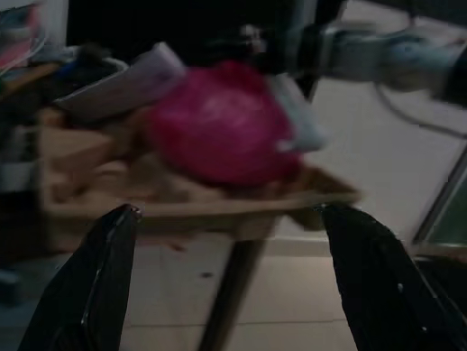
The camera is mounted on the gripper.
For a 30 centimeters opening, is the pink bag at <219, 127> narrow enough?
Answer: yep
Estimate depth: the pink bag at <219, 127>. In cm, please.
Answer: 39.5 centimeters
